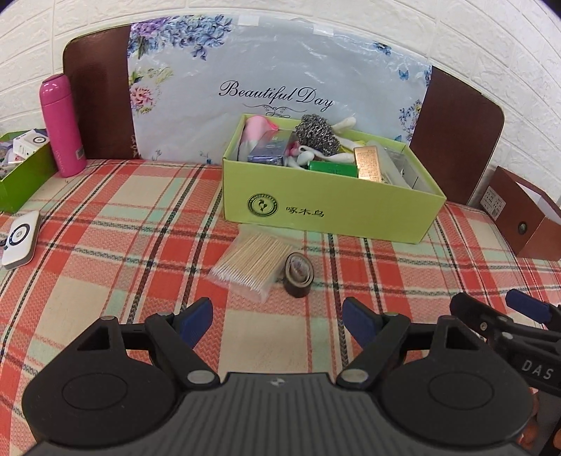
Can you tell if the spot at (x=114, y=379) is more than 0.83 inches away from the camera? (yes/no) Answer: Yes.
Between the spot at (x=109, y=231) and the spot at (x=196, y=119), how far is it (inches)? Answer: 8.8
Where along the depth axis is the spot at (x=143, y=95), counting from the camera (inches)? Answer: 13.4
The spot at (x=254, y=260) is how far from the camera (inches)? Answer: 11.0
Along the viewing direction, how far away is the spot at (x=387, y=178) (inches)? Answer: 13.0
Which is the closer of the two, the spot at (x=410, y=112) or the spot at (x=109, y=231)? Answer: spot at (x=109, y=231)
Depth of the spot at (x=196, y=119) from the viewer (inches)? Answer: 15.0
